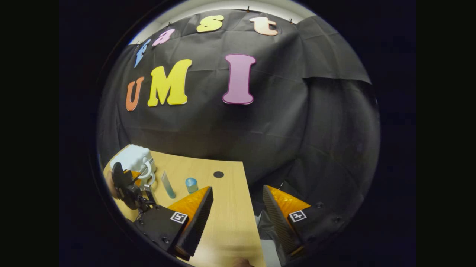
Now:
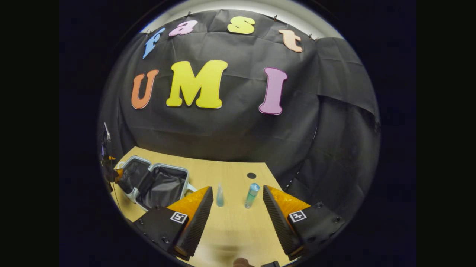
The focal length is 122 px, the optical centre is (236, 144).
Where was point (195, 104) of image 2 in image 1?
[167, 102]
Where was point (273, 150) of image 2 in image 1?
[251, 147]
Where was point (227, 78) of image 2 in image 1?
[192, 73]
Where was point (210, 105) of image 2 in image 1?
[178, 101]
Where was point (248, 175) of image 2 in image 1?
[215, 173]
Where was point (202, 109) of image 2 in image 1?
[172, 106]
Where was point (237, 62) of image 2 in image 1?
[202, 57]
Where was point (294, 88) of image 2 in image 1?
[269, 72]
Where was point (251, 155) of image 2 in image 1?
[225, 152]
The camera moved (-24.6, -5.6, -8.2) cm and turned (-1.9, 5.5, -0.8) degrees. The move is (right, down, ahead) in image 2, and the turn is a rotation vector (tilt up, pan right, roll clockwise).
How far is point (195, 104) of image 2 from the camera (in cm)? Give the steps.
Same point in image 1: (167, 102)
Lens distortion: too large to triangulate
Depth by eye ≈ 65.2 cm
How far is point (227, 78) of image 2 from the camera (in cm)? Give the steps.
Same point in image 1: (192, 73)
Lens distortion: too large to triangulate
Depth by eye ≈ 60.2 cm
